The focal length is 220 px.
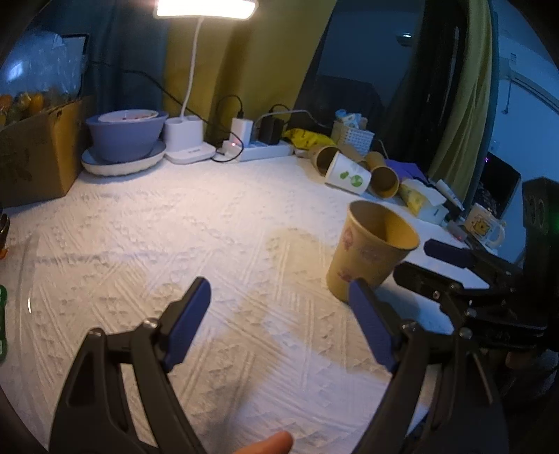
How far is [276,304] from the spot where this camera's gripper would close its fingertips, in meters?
0.055

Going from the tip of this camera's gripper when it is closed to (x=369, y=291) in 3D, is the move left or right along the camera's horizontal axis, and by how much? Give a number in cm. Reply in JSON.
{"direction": "right", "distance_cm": 4.8}

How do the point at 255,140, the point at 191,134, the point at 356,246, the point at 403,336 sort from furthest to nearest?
the point at 255,140
the point at 191,134
the point at 356,246
the point at 403,336

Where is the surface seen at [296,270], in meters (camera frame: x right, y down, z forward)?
(0.019, 0.045, 0.214)

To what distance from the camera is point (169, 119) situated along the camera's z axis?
0.357 m

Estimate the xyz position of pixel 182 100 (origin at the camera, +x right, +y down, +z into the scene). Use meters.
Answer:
(-0.197, -0.256, 0.352)

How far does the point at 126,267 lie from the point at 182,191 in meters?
0.153

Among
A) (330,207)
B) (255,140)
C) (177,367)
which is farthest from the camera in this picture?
(255,140)

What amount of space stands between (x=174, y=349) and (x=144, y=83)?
18.42 inches

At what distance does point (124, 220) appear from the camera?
20.2 centimetres

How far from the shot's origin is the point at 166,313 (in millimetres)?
78

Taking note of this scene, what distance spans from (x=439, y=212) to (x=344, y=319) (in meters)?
0.382

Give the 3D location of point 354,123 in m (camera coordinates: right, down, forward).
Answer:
(0.217, -0.292, 0.535)

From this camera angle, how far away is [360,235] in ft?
0.497

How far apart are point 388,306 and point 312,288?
0.116m

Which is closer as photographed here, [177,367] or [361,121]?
[177,367]

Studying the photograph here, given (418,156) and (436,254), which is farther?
(418,156)

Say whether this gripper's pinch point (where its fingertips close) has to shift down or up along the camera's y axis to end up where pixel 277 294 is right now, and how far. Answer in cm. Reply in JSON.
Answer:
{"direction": "down", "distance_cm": 2.6}

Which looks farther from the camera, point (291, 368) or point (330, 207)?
point (330, 207)

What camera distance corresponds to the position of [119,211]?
210 millimetres

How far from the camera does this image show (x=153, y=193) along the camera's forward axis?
259 mm

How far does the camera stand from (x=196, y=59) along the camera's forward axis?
298mm

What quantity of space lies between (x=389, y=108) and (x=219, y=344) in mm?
1172

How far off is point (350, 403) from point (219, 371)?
9.7 cm

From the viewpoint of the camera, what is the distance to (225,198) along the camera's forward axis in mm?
294

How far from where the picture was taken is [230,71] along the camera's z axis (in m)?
0.374

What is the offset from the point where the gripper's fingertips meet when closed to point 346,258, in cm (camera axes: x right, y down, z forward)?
(5.8, -0.7, 4.1)
